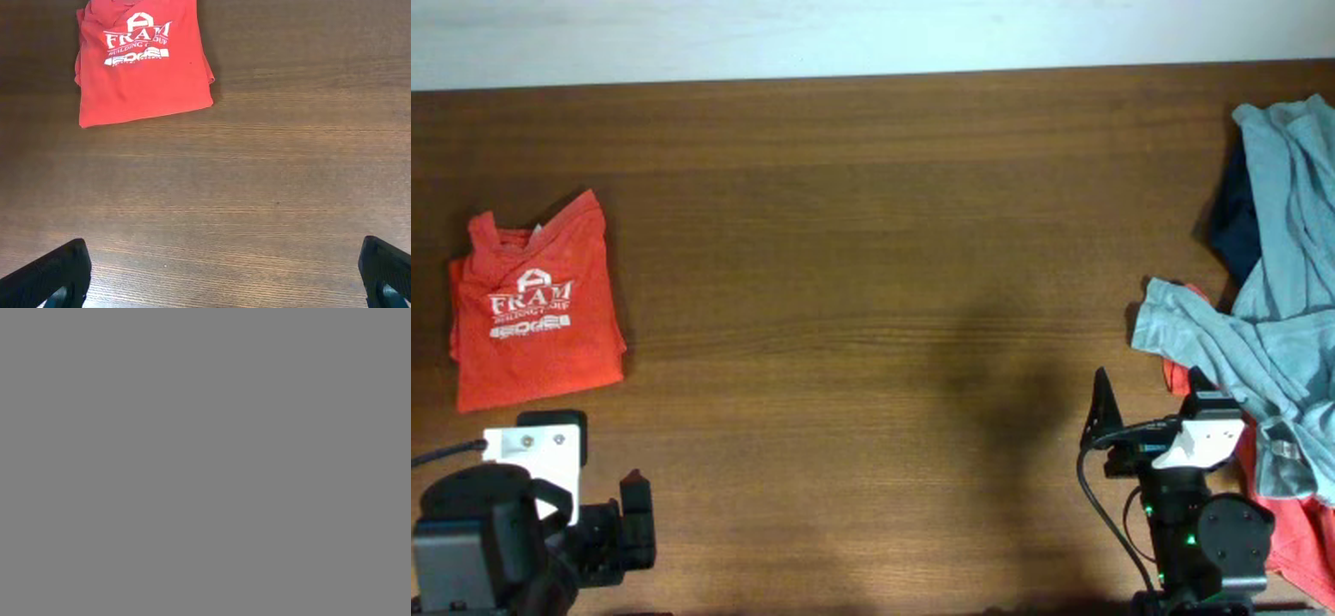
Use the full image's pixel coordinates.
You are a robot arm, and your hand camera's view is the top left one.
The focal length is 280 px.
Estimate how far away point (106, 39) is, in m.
0.40
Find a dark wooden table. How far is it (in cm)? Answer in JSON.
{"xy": [312, 154], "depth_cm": 36.2}
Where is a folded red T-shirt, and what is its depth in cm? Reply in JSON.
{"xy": [142, 62], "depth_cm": 38.1}
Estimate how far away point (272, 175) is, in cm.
36.0
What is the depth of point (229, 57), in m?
0.41
